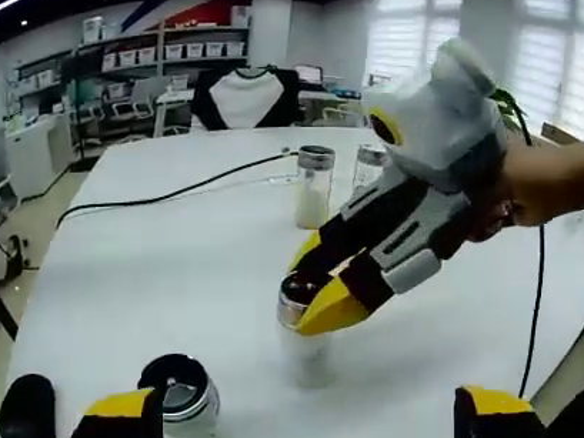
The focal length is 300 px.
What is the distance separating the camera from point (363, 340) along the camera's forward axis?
0.927 feet

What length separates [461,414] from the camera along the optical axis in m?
0.077

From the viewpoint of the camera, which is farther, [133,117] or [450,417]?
[133,117]

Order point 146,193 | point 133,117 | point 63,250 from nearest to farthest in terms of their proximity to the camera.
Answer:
point 63,250 → point 146,193 → point 133,117

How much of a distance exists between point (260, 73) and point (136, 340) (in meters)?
1.261

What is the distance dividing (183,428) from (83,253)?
0.378m

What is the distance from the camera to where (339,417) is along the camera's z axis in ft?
0.673

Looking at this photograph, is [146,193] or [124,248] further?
[146,193]

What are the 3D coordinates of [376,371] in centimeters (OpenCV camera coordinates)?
(7.9, 14.2, 24.8)

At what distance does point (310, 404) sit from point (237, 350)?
0.291 feet

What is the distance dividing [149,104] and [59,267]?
415.5 cm

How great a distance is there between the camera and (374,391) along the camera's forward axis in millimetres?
227

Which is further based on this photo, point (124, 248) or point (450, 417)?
point (124, 248)

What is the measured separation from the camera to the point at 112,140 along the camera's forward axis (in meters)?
3.835

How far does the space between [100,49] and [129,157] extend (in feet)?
10.289

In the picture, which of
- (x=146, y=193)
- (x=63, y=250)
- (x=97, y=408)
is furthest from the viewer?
(x=146, y=193)

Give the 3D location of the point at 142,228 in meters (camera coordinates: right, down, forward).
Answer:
(-0.250, 0.010, 0.457)

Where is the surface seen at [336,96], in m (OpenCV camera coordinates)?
(0.486, -1.433, 3.252)

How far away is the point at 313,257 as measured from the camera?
0.755ft

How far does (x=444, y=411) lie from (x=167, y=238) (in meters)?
0.425

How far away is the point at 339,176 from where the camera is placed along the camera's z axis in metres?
0.726

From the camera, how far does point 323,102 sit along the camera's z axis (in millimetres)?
3315

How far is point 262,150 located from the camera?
891mm
